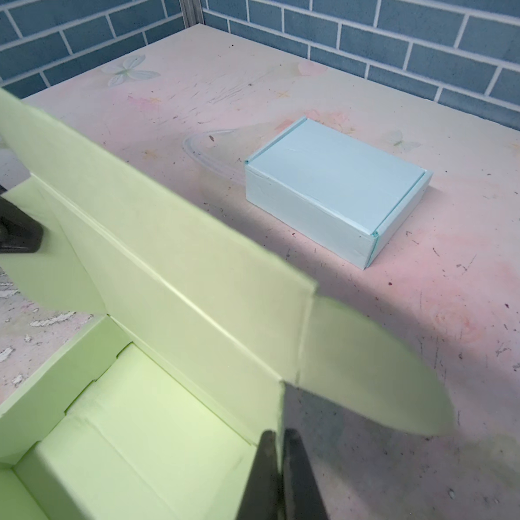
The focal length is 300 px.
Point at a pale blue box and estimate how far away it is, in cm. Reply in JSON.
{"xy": [332, 185], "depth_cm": 27.8}
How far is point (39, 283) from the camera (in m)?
0.170
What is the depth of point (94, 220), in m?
0.116
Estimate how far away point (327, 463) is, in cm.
19.4
